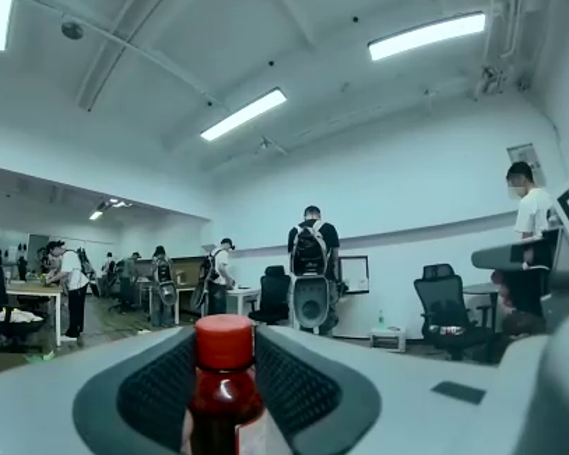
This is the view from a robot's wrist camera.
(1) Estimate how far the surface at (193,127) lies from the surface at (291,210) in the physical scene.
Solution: 6.9 ft
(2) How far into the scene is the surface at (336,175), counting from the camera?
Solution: 10.6 ft
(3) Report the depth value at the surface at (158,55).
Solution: 5.6 ft
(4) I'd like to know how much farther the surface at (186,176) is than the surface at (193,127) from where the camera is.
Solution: 2.0 ft
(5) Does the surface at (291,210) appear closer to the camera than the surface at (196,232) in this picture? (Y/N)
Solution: Y
